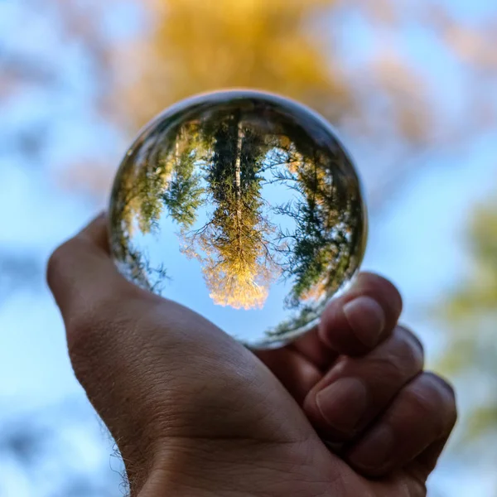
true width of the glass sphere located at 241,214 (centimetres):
8
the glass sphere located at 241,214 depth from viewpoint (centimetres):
24
